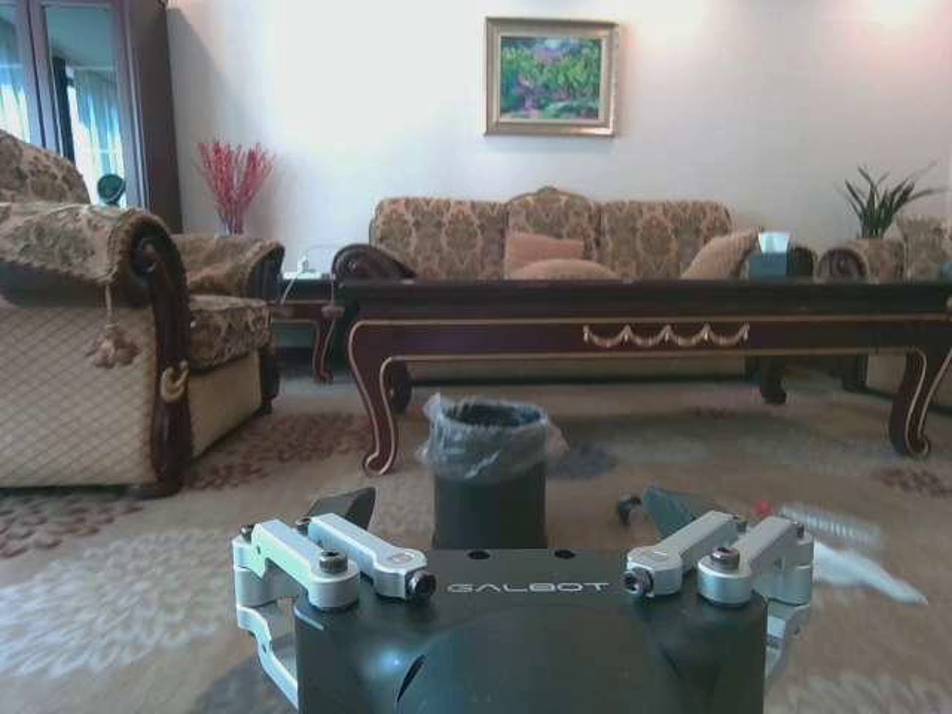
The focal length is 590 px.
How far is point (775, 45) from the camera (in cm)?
354.9
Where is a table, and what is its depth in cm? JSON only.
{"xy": [640, 298], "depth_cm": 152.5}
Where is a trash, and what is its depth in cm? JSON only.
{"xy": [856, 558], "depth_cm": 107.3}
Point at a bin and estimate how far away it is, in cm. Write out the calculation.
Position in the image: (490, 473)
Endpoints: (430, 471), (546, 474)
Apparent size = sqrt((546 - 430)**2 + (474 - 471)**2) = 116 px
Real size ~ 21.1 cm
Depth = focal length * real size / apparent size = 590 * 21.1 / 116 = 107.3 cm
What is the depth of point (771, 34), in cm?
354.0
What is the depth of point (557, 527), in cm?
123.4
